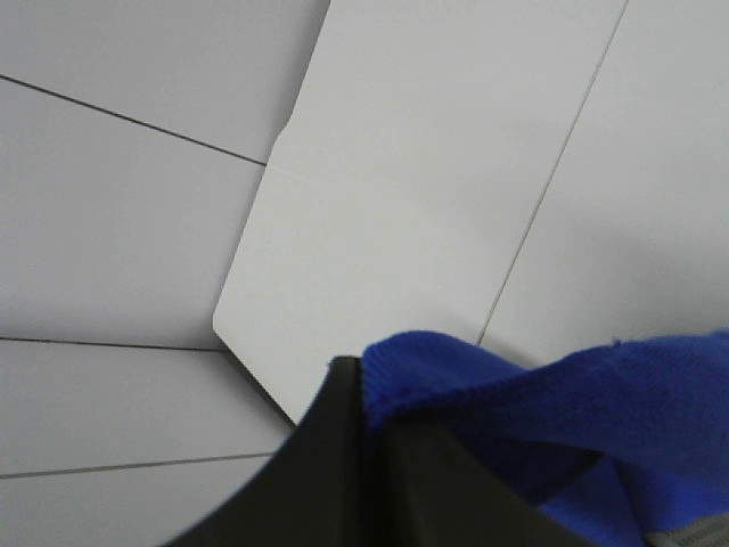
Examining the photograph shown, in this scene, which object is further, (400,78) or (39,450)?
(400,78)

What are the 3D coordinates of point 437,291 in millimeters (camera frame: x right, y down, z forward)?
(98, 55, 730)

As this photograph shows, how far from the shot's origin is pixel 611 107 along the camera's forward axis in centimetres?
60.3

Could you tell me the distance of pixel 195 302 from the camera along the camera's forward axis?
3.471 feet

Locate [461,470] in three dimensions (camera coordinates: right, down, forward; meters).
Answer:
(0.013, 0.029, 0.075)

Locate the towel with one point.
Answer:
(547,416)

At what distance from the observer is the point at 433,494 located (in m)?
0.069

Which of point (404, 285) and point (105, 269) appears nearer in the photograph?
point (404, 285)

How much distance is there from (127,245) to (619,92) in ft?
2.492

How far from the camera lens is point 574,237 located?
0.609 m

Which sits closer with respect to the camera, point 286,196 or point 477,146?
point 477,146

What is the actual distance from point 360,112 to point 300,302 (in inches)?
12.81

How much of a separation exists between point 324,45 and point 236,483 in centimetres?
72.5

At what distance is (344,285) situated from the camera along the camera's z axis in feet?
2.820

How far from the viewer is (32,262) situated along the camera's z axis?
33.72 inches

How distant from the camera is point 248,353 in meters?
1.016

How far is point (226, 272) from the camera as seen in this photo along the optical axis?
3.528ft

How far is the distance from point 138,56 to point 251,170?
10.60 inches
